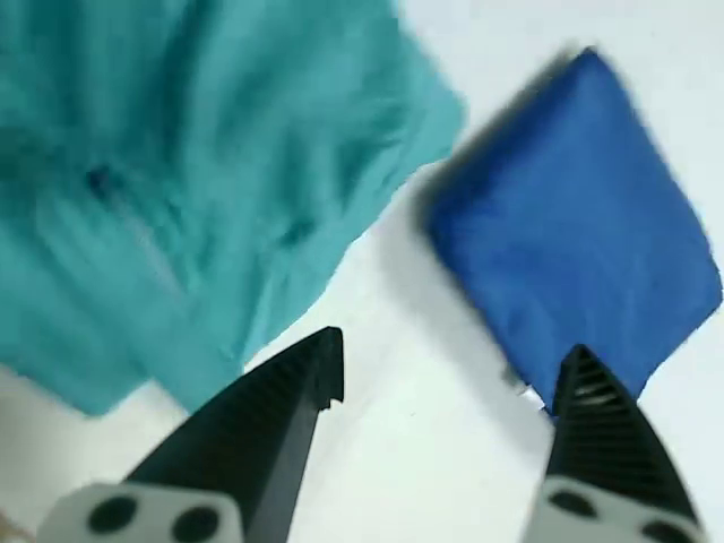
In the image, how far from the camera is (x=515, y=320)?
0.226m

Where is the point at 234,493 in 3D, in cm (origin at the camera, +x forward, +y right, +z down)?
(7.9, -2.1, 3.4)

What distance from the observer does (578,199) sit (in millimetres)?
245

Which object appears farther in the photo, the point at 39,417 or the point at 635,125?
the point at 635,125

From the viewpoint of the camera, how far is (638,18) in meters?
0.273

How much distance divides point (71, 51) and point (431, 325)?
17.8 cm

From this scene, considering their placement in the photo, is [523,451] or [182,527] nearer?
[182,527]

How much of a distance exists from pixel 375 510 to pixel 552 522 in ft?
0.601

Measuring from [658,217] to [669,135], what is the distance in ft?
0.176

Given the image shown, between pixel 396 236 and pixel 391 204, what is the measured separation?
0.049ft

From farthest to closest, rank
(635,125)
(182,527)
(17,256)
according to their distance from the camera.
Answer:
(635,125) > (17,256) > (182,527)

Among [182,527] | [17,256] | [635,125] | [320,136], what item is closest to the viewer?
[182,527]

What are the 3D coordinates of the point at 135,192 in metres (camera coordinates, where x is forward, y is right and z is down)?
(0.185, -0.086, -0.029)

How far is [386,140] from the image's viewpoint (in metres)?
0.206

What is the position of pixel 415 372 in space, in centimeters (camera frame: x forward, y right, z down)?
(24.0, 2.0, 4.7)

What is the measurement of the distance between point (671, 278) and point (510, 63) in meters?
0.146

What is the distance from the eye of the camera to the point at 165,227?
189 mm

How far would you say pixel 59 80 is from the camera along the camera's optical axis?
17.6cm

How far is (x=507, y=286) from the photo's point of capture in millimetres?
221

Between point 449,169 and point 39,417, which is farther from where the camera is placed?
point 449,169

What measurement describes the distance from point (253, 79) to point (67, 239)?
0.290 ft

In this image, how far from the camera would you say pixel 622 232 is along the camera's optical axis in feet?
0.862

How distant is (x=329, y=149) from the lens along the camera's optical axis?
0.673ft
